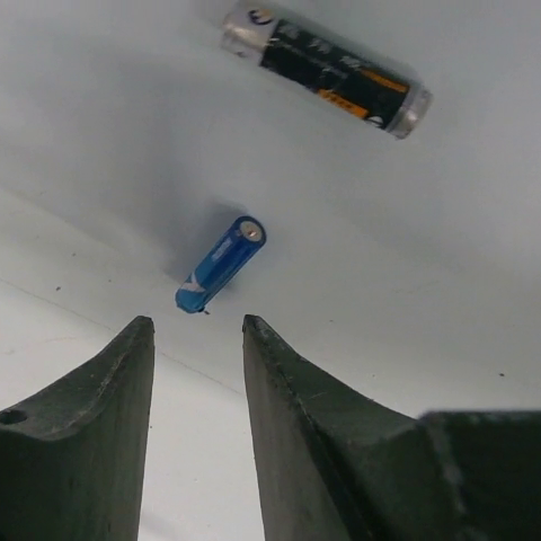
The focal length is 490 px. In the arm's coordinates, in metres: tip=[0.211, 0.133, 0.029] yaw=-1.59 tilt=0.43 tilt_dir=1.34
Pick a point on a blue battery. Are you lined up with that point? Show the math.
Blue battery: pixel (241, 241)
Going straight down, the gripper lands at: (211, 307)
Error right in the picture ≈ 0.008 m
Error up in the picture ≈ 0.029 m
Picture right, in the arm's axes = (cos(yaw), sin(yaw)) = (cos(-1.59), sin(-1.59)) = (-0.019, -1.000)
Picture up, in the arm's axes = (-sin(yaw), cos(yaw)) = (1.000, -0.019)
Move = error right * picture right + error up * picture up = 0.008 * (-0.019, -1.000) + 0.029 * (1.000, -0.019) = (0.029, -0.009) m
Goal = tip + move = (0.211, 0.133) + (0.029, -0.009) = (0.240, 0.124) m
Length of the move = sqrt(0.029^2 + (-0.009)^2) = 0.030 m
Lined up (within 0.02 m)? 0.030 >= 0.02, so no
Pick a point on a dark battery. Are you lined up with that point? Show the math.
Dark battery: pixel (268, 38)
Going straight down, the gripper lands at: (211, 307)
Error right in the picture ≈ 0.011 m
Error up in the picture ≈ 0.083 m
Picture right, in the arm's axes = (cos(yaw), sin(yaw)) = (cos(-1.59), sin(-1.59)) = (-0.019, -1.000)
Picture up, in the arm's axes = (-sin(yaw), cos(yaw)) = (1.000, -0.019)
Move = error right * picture right + error up * picture up = 0.011 * (-0.019, -1.000) + 0.083 * (1.000, -0.019) = (0.083, -0.013) m
Goal = tip + move = (0.211, 0.133) + (0.083, -0.013) = (0.294, 0.120) m
Length of the move = sqrt(0.083^2 + (-0.013)^2) = 0.084 m
Lined up (within 0.02 m)? 0.084 >= 0.02, so no
